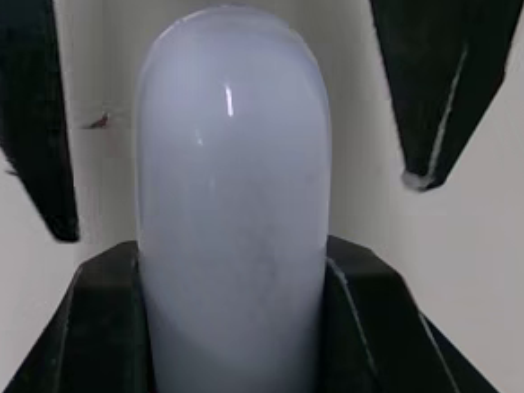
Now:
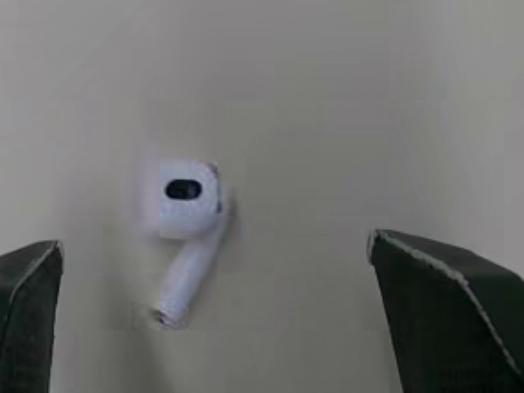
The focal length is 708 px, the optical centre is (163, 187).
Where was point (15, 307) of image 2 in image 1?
on the gripper
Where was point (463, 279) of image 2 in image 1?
on the gripper
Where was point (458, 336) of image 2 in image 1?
on the gripper
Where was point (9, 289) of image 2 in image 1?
on the gripper
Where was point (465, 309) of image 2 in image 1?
on the gripper
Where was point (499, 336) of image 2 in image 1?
on the gripper
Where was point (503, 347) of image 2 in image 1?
on the gripper
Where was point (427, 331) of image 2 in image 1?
on the gripper
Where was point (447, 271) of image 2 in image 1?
on the gripper
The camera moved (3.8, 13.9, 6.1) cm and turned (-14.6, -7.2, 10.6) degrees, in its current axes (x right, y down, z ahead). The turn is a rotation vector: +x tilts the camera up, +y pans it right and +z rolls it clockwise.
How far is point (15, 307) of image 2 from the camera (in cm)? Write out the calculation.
In image 1: it moves with the camera, so can't triangulate
Depth by eye ~ 7.6 cm
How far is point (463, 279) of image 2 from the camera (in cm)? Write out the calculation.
In image 1: it moves with the camera, so can't triangulate
Depth by eye ~ 7.5 cm
